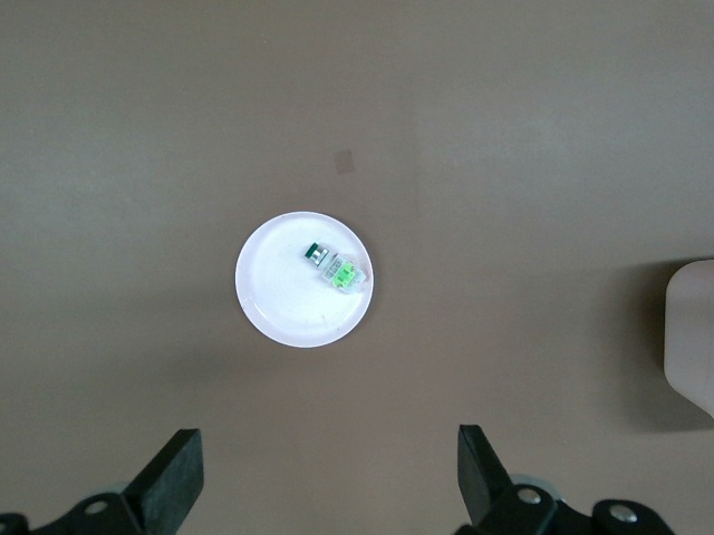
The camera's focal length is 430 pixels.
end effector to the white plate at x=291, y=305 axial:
43 cm
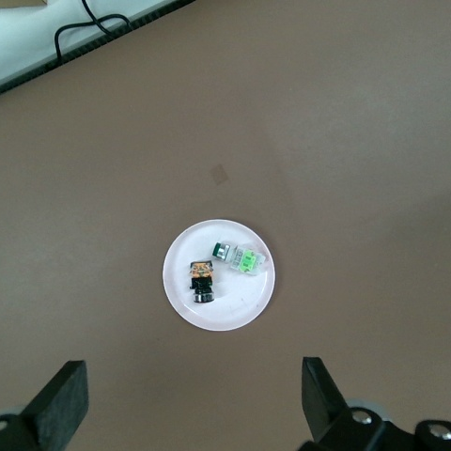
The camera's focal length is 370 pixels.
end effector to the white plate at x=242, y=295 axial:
43 cm
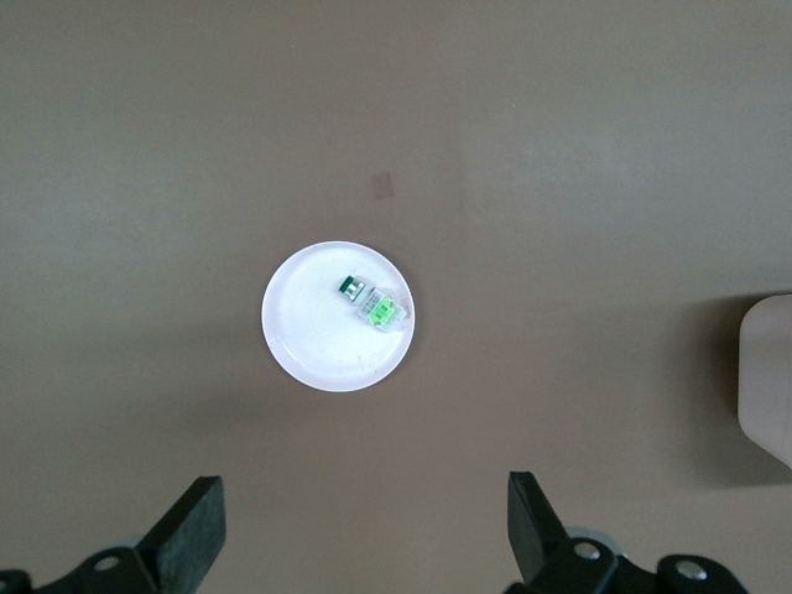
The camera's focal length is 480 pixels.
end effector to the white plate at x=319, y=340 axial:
43 cm
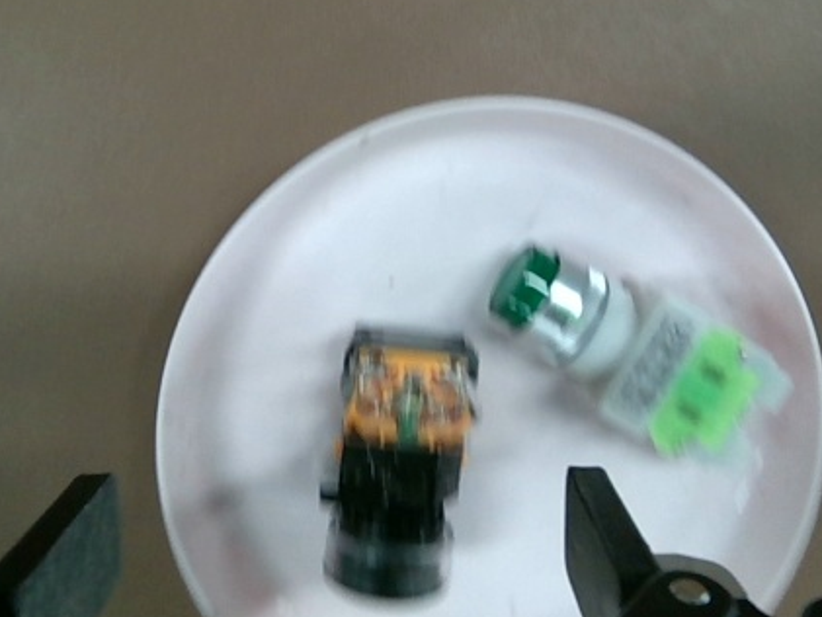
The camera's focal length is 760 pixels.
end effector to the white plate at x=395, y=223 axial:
5 cm
